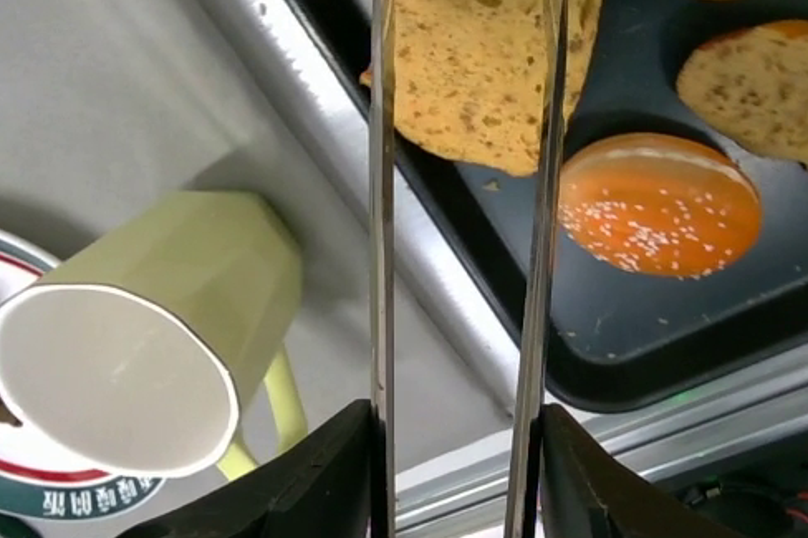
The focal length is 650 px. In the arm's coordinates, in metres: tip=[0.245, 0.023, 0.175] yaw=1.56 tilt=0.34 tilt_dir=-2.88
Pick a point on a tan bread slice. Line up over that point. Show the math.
Tan bread slice: pixel (474, 40)
Where the gripper would land: (506, 185)
Offset right in the picture ≈ -0.009 m
Offset up in the picture ≈ 0.064 m
Picture right, in the arm's axes = (cos(yaw), sin(yaw)) = (cos(1.56), sin(1.56)) = (0.011, 1.000)
Picture up, in the arm's axes = (-sin(yaw), cos(yaw)) = (-1.000, 0.011)
Move = offset right * picture right + offset up * picture up = -0.009 * (0.011, 1.000) + 0.064 * (-1.000, 0.011) = (-0.064, -0.008) m
New position = tip + move = (0.245, 0.023) + (-0.064, -0.008) = (0.181, 0.015) m
Distance to move = sqrt((-0.064)^2 + (-0.008)^2) = 0.064 m
Lined up already (within 0.02 m)? 0.064 >= 0.02, so no
